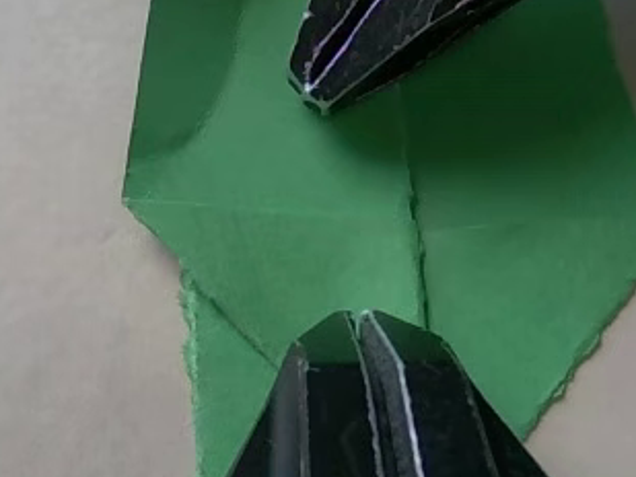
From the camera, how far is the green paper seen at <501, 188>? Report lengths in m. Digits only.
0.115
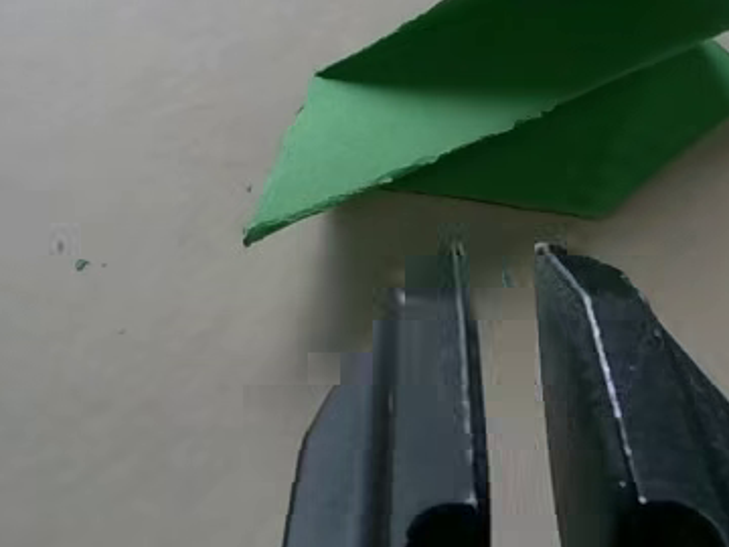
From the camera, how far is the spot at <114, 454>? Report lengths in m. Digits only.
0.143
